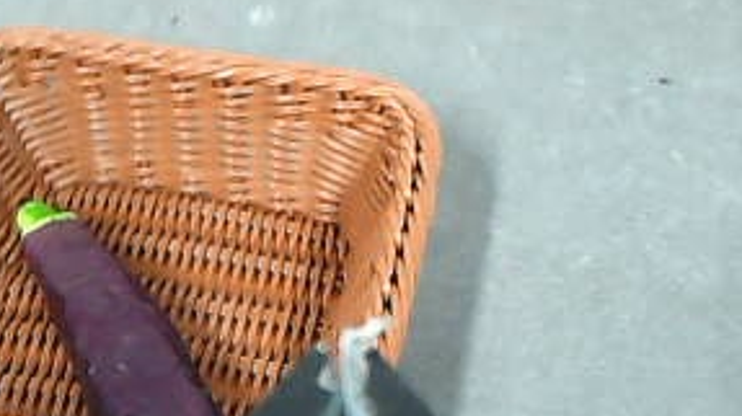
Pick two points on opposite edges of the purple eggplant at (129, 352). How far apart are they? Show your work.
Real size ≈ 3.3 cm
Edges: (80, 371), (179, 334)
Apparent size = √((179 - 80)² + (371 - 334)²) = 106 px
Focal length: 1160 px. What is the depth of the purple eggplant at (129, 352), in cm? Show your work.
Depth = focal length · real size / apparent size = 1160 · 3.3 / 106 = 36.1 cm
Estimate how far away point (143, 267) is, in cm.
44.0
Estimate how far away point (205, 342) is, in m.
0.425
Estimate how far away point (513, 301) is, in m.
0.443
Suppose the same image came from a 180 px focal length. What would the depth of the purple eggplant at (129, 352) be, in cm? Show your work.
Depth = focal length · real size / apparent size = 180 · 3.3 / 106 = 5.6 cm
